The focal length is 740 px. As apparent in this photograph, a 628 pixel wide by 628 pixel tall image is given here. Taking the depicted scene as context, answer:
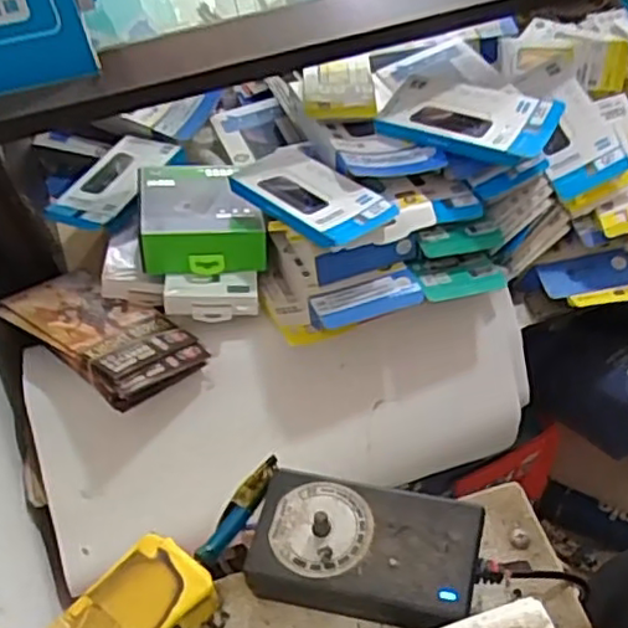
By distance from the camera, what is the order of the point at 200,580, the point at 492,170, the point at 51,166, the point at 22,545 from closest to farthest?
the point at 200,580
the point at 22,545
the point at 492,170
the point at 51,166

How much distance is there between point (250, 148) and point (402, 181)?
0.299 metres

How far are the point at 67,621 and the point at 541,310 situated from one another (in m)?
0.754

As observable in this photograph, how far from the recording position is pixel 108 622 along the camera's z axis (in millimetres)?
277

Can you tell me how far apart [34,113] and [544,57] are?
690 mm

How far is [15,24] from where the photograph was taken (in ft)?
2.561

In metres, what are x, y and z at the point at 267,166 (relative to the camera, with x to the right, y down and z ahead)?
(-0.050, -0.165, 0.899)

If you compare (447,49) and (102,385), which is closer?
(102,385)

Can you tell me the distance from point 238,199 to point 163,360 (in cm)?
21.7

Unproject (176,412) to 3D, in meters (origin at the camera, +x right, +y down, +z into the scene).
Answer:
(-0.155, 0.115, 0.860)

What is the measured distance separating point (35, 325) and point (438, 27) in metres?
0.561

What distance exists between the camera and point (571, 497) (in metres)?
1.323

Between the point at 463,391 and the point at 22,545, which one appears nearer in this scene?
the point at 22,545

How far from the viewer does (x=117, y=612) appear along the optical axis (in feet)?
0.917

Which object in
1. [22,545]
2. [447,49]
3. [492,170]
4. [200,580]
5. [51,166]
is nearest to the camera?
[200,580]

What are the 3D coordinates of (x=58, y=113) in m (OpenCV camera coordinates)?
(-0.257, -0.199, 0.825)

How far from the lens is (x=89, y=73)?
839 mm

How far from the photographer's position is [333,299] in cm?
82.7

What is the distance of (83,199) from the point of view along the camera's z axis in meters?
1.006

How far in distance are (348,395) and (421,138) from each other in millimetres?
308

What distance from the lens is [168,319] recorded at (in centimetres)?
88.0

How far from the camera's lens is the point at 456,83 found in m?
0.937

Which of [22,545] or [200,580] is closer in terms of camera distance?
[200,580]
